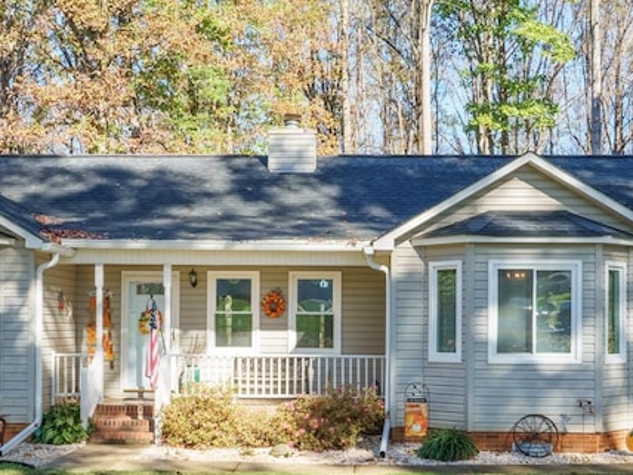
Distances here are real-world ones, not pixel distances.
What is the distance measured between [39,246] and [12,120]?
13541 millimetres

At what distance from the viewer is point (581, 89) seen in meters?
35.9

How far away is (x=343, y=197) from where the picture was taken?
50.0ft

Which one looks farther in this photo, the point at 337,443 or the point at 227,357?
the point at 227,357

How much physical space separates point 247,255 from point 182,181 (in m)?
3.41

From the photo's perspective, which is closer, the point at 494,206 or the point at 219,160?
the point at 494,206

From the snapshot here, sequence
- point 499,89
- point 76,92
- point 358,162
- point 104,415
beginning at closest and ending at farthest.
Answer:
point 104,415
point 358,162
point 76,92
point 499,89

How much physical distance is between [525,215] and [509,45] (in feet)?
75.5

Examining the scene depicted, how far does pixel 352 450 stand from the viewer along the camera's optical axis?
38.8 feet

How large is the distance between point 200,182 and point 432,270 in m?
5.71

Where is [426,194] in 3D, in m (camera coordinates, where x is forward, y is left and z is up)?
(15.28, -2.03, 0.75)

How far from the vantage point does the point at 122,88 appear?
24007 mm

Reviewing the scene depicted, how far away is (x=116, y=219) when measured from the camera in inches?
556

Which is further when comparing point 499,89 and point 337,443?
point 499,89

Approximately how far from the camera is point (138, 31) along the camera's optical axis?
2422 centimetres

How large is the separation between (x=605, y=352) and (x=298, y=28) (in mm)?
17308

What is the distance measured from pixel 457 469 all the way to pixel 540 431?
1.85 metres

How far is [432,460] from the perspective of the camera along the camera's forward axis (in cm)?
1092

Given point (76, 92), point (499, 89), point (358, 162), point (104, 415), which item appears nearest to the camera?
point (104, 415)

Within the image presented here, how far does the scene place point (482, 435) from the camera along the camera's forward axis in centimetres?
1149

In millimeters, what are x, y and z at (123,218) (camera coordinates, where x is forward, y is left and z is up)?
(14187, 3291, 296)

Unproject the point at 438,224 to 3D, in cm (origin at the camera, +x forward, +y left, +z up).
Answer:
(1252, -185, 18)

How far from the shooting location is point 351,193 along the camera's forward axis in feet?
50.8
